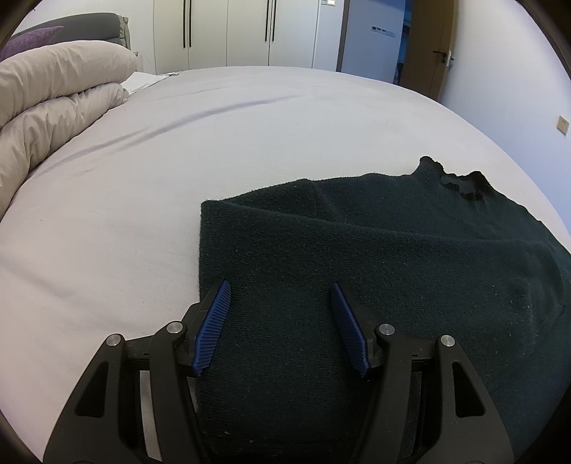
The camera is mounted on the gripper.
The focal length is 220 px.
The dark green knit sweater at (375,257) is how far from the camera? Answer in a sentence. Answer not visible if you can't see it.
Measured from the camera, the dark green knit sweater at (375,257) is 4.9 inches away.

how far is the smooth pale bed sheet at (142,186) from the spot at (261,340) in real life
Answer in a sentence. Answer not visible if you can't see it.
The distance separating the spot at (261,340) and the smooth pale bed sheet at (142,186) is roughly 6.8 inches.

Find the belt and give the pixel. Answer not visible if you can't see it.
not visible

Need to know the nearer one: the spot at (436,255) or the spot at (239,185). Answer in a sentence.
The spot at (436,255) and the spot at (239,185) differ in depth, and the closer of them is the spot at (436,255).

